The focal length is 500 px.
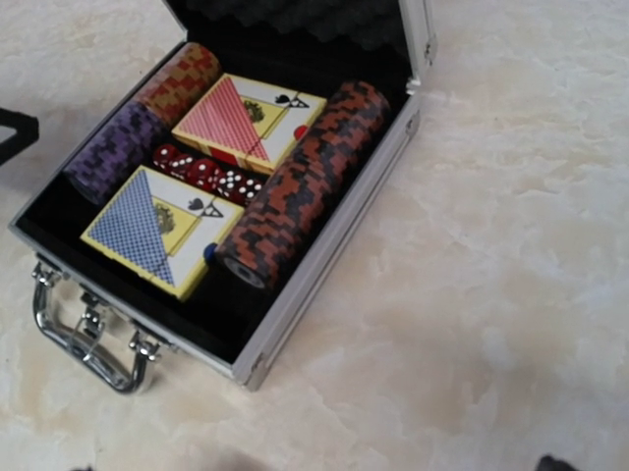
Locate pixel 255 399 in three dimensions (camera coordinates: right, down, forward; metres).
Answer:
(-0.028, 0.085, 0.253)

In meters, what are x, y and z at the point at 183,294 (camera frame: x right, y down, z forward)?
(-0.069, 0.032, 0.267)

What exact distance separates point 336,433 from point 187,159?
197 millimetres

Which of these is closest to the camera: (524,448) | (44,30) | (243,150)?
(524,448)

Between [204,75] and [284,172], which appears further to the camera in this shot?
[204,75]

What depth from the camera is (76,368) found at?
0.923ft

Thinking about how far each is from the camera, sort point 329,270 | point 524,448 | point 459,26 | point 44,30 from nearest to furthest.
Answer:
point 524,448
point 329,270
point 459,26
point 44,30

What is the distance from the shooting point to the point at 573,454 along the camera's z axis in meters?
0.208

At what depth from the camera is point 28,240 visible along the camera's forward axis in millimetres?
302

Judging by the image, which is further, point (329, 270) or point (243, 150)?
point (243, 150)

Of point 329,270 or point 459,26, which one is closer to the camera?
point 329,270

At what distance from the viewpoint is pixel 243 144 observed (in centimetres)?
31.8

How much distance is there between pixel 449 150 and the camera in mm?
317

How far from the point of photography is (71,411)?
267 millimetres

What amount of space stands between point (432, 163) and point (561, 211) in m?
0.085

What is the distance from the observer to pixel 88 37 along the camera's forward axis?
489 millimetres

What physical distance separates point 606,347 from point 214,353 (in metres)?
0.198

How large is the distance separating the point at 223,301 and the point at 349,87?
0.490 feet

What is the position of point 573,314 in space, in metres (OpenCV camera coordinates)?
(0.139, 0.041, 0.244)

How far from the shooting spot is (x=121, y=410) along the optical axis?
0.859 ft

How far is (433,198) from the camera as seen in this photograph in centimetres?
29.9

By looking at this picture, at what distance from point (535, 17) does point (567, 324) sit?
27.0cm

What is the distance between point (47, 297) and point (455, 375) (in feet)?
0.804
